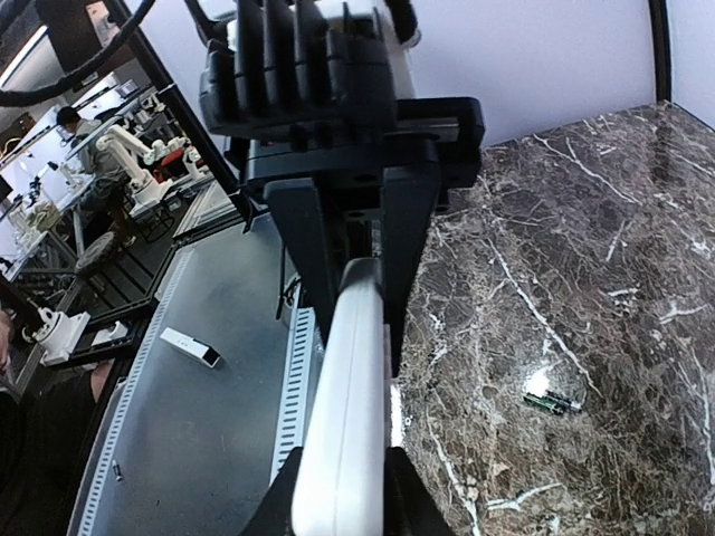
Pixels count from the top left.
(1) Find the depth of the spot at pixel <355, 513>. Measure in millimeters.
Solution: Looks like 57 millimeters.
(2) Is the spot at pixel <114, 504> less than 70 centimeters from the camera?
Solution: yep
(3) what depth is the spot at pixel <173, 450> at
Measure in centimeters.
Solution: About 47 centimeters.
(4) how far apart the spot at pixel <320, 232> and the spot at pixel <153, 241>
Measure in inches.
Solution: Roughly 133 inches in a straight line.
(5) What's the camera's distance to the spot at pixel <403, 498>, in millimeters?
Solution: 68 millimeters from the camera.
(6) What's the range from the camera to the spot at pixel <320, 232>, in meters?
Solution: 0.13 meters.
